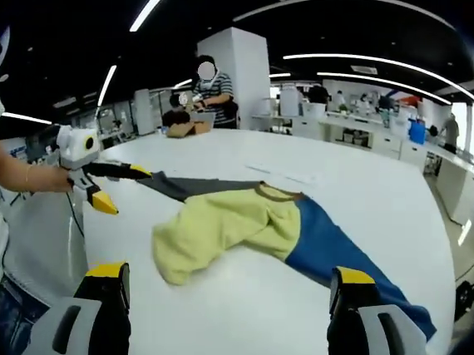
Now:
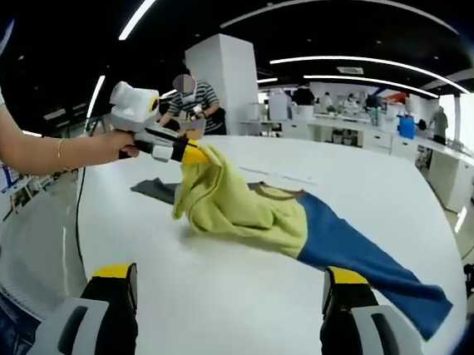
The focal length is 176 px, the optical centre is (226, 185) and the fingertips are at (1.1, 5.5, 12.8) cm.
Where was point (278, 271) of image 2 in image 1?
[268, 273]
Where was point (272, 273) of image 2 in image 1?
[259, 275]
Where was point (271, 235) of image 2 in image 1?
[263, 236]
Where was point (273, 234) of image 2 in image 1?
[265, 235]
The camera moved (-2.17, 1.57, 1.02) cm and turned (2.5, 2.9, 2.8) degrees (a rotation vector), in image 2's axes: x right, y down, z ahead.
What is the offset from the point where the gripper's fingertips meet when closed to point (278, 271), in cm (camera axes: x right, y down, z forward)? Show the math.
Same point in image 1: (268, 273)
Lens distortion: too large to triangulate
Estimated depth ≈ 21.4 cm
Right of the camera ≈ 7.1 cm
Down from the camera ≈ 11.9 cm
From the fingertips = (right, down, depth) - fingertips = (7.1, 11.9, 21.4) - (1.1, 5.5, 12.8) = (6.0, 6.4, 8.6) cm
Between the fingers? no
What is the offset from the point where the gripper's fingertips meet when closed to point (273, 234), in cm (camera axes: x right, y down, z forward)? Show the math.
Same point in image 1: (265, 235)
Lens distortion: small
Without the rotation = (265, 235) rotated by (-2.5, -2.9, -2.8) degrees = (259, 241)
Disparity in x = 259 - 273 = -14 px
Pixels from centre = 259 - 226 = 33 px
Depth = (focal length * move right - pixels from centre * move ahead) / disparity = (176 * (-2.17) - 33 * 1.02) / (-14) = (-381.92 - 33.66) / (-14) = -415.58 / (-14) = 29.7 cm
Right of the camera ≈ 8.2 cm
Down from the camera ≈ 8.7 cm
From the fingertips = (right, down, depth) - fingertips = (8.2, 8.7, 29.7) - (1.1, 5.5, 12.8) = (7.1, 3.2, 16.9) cm
Between the fingers? no
